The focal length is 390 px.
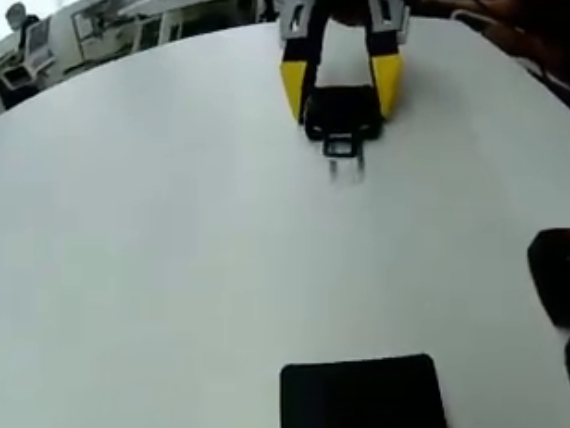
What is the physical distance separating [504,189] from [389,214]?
0.077 m

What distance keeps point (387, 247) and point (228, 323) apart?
3.31 inches

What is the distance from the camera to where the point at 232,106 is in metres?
0.338

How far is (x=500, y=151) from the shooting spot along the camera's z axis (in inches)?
9.56

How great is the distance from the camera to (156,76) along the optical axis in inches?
18.24

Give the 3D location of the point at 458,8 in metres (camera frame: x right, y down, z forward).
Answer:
(0.581, -0.830, 1.252)

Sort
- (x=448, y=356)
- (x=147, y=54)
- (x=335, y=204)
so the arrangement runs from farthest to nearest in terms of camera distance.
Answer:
(x=147, y=54) > (x=335, y=204) > (x=448, y=356)

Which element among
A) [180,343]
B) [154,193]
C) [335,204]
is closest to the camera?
[180,343]

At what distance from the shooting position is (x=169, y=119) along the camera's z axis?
1.131ft

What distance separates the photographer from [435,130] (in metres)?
0.268

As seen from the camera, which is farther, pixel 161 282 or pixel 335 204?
pixel 335 204

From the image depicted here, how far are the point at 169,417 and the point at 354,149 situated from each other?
18.4 centimetres

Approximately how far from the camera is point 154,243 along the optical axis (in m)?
0.217

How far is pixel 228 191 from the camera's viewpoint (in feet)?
0.787

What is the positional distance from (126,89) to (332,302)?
418mm

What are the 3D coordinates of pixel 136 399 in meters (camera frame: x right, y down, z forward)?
(-0.067, 0.073, 0.146)

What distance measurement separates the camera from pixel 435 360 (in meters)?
0.137

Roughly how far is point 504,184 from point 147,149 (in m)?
0.265

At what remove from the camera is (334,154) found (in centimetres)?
23.9

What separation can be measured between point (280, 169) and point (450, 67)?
247mm

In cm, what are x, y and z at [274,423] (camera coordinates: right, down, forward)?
(-0.6, 7.6, 12.9)

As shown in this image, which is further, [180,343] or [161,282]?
[161,282]

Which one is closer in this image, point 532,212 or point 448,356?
point 448,356
